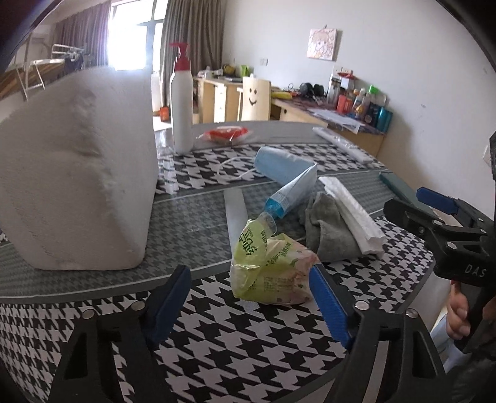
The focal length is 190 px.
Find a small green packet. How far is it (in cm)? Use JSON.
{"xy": [270, 270], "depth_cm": 13.3}
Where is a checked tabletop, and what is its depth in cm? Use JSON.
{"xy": [217, 347], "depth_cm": 11.3}
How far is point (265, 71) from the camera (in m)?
1.73
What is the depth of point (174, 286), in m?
0.08
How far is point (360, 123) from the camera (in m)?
0.81
